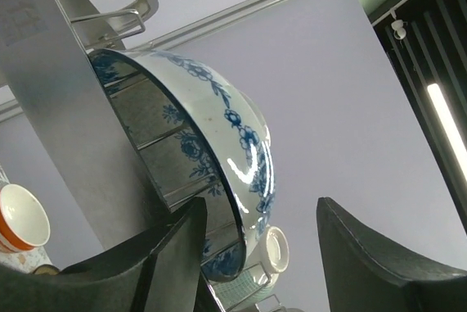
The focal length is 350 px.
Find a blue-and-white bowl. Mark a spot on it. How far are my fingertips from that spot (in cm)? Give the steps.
Where the fingertips would meet: pixel (262, 199), depth: about 14.9 cm
Blue-and-white bowl: pixel (172, 97), depth: about 12.0 cm
Ahead = object depth - fingertip depth = 12.0 - 14.9 = -2.9 cm
Right of the fingertips: about -3.0 cm
Down from the fingertips: about -3.8 cm
Total distance = sqrt(ahead^2 + right^2 + down^2) = sqrt((-2.9)^2 + (-3.0)^2 + (-3.8)^2) = 5.6 cm
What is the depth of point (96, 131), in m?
0.14
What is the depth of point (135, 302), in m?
0.07
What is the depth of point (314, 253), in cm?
88.9
